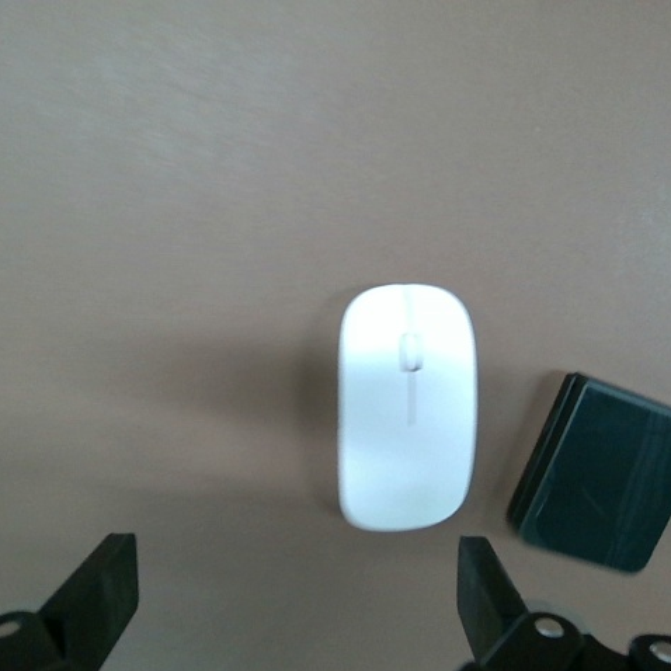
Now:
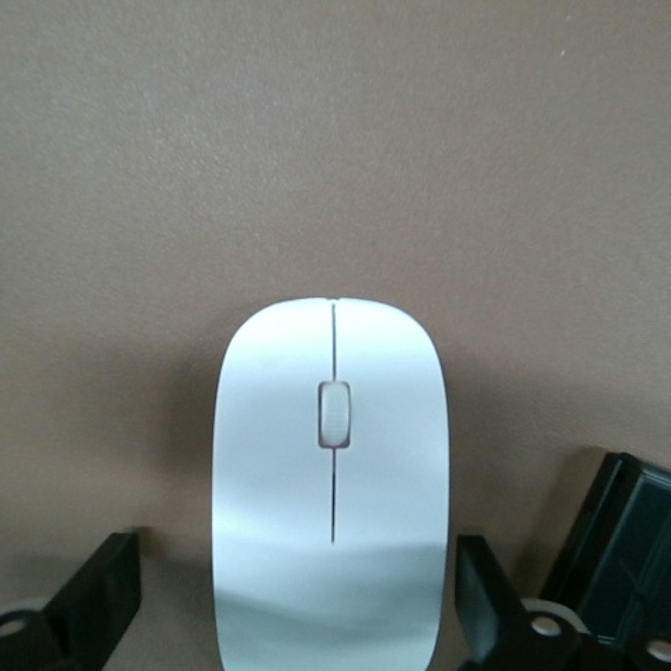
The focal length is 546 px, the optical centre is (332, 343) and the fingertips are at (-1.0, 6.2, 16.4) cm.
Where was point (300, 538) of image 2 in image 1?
[391, 428]
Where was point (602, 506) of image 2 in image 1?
[564, 404]
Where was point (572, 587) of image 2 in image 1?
[545, 455]
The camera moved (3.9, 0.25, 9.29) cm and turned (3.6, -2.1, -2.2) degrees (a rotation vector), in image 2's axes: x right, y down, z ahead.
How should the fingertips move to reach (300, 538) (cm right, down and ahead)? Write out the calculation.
Same point in image 1: (391, 428)
Lens distortion: small
Corrected for the turn = (391, 428) rotated by (-3.6, 2.1, 2.2) degrees = (408, 467)
Disparity in x = 408 − 300 = 108 px
Pixels from centre = 408 − 332 = 76 px
Depth = (focal length × move right − pixels from centre × move ahead) / disparity = (546 × 3.9 − 76 × 9.29) / 108 = (2129.4 − 706.04) / 108 = 1423.36 / 108 = 13.2 cm
Right of the camera = (x − centre x) × depth / focal length = (300 − 332) × 13.2 / 546 = -0.8 cm
Down from the camera = (y − centre y) × depth / focal length = (538 − 343) × 13.2 / 546 = 4.7 cm
Offset = (right, down, depth) − fingertips = (-0.8, 4.7, 13.2) − (-1.0, 6.2, 16.4) = (0.2, -1.5, -3.2) cm
Is that point where the fingertips would close? maybe
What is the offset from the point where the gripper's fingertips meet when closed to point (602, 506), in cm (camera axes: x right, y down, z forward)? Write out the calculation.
Same point in image 1: (564, 404)
Lens distortion: small
Corrected for the turn = (564, 404) rotated by (-3.6, 2.1, 2.2) degrees = (587, 450)
Disparity in y = 450 − 506 = -56 px
Pixels from centre = 450 − 343 = 107 px
Depth = (focal length × move down − pixels from centre × move ahead) / disparity = (546 × 0.25 − 107 × 9.29) / (-56) = (136.5 − 994.03) / (-56) = -857.53 / (-56) = 15.3 cm
Right of the camera = (x − centre x) × depth / focal length = (602 − 332) × 15.3 / 546 = 7.6 cm
Down from the camera = (y − centre y) × depth / focal length = (506 − 343) × 15.3 / 546 = 4.6 cm
Offset = (right, down, depth) − fingertips = (7.6, 4.6, 15.3) − (-1.0, 6.2, 16.4) = (8.6, -1.6, -1.1) cm
Is that point where the fingertips would close? no
